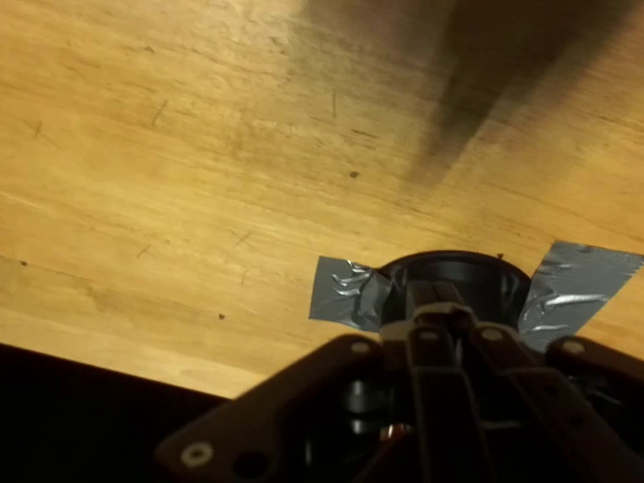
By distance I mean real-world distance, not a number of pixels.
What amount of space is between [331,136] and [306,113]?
1.5 centimetres

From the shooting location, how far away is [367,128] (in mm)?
210

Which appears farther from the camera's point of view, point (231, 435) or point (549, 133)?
point (549, 133)

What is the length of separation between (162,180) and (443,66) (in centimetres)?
14.9

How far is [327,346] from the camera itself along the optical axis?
12.2 centimetres

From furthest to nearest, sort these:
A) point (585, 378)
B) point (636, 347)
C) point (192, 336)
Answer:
point (192, 336), point (636, 347), point (585, 378)

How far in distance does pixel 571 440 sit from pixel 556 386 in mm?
18

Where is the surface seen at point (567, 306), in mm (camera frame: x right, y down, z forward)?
(144, 38, 282)

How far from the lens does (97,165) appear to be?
0.252 metres

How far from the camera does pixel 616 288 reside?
0.872 ft

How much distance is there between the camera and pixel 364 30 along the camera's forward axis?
0.582 ft

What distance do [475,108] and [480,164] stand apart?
0.030 m

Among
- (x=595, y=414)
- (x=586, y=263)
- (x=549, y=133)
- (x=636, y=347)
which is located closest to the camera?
(x=595, y=414)

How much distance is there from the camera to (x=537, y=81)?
18.2 centimetres

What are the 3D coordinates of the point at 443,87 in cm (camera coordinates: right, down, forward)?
(4.7, -6.0, 19.0)

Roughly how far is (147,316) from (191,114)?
199mm

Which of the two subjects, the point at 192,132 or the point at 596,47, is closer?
the point at 596,47

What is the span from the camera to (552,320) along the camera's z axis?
295mm

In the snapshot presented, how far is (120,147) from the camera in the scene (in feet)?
0.790

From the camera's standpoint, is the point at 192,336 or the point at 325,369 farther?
the point at 192,336

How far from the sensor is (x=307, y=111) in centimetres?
20.8

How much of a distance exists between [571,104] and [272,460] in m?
0.172

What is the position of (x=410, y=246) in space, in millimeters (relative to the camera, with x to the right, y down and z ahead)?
(48, 3, 264)
